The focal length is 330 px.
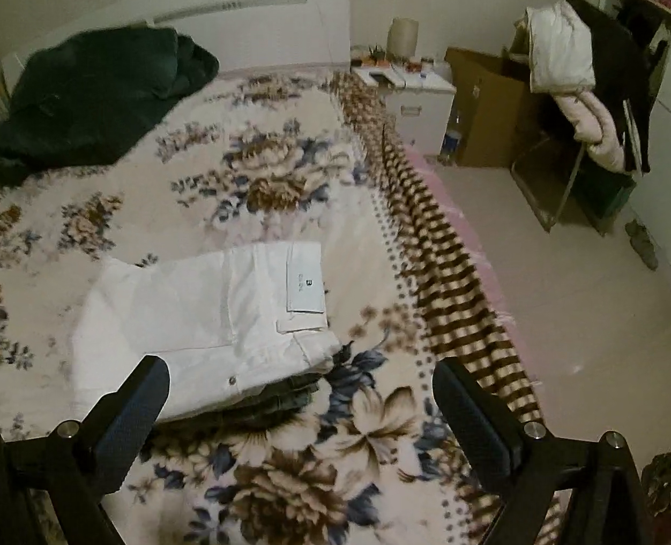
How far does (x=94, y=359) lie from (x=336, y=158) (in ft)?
2.238

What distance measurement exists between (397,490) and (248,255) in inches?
14.04

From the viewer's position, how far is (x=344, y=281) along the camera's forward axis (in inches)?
21.58

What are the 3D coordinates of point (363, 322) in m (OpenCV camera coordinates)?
(0.043, 0.076, 0.503)

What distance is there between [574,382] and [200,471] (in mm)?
1275

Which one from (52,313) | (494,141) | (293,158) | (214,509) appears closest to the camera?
(214,509)

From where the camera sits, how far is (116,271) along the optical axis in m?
0.368

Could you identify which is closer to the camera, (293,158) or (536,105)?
(293,158)

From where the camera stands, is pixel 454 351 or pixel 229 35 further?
pixel 229 35

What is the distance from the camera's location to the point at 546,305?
1189 millimetres

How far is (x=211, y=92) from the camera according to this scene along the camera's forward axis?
105.4 cm

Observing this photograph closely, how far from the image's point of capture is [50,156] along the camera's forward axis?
2.258ft

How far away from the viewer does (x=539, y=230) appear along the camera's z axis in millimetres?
1457

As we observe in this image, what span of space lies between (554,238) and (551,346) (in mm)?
652

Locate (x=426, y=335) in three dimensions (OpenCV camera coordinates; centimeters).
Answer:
(14.2, 9.7, 49.1)

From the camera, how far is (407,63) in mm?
1387

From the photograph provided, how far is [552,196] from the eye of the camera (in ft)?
5.176

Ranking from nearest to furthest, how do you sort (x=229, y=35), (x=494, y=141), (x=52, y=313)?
(x=52, y=313)
(x=229, y=35)
(x=494, y=141)

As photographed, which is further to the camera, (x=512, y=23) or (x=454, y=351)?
(x=512, y=23)

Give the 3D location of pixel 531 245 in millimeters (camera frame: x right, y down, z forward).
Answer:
(951, -121, 1387)

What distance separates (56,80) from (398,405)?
1.357 metres

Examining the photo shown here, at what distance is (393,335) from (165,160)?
2.380 feet

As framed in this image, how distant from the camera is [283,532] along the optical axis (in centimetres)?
31.5
